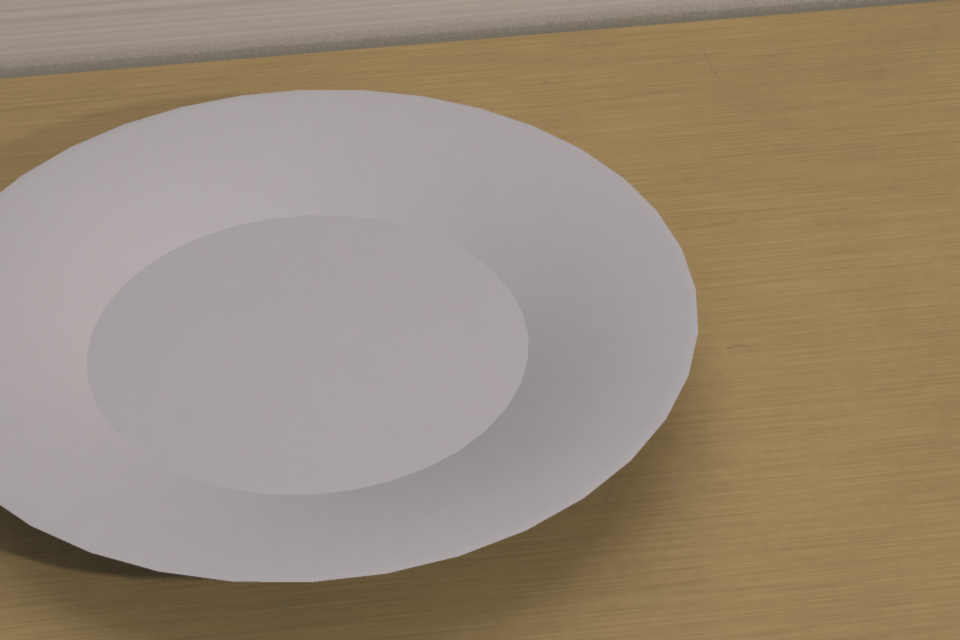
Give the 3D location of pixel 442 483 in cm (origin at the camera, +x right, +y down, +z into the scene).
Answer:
(-0.9, 3.8, 62.5)

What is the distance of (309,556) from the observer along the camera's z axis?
598mm

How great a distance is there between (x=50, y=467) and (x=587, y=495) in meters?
0.127

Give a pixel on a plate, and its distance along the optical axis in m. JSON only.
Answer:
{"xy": [326, 335], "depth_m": 0.676}

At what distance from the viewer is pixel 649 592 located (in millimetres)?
608

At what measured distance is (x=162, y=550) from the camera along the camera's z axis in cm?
59.9

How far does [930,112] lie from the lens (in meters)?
0.758

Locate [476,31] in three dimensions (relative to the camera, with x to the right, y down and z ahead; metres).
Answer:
(-0.001, -0.104, 0.955)

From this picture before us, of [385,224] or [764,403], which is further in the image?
[385,224]

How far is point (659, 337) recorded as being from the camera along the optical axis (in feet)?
2.156

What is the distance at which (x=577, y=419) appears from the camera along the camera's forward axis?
0.638 m

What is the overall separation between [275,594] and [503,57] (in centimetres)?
23.0

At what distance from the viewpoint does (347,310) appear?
26.94 inches

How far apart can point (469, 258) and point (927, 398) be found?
12.6 cm

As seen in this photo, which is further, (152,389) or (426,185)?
(426,185)

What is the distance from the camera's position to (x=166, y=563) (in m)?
0.594

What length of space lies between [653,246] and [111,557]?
0.171 meters
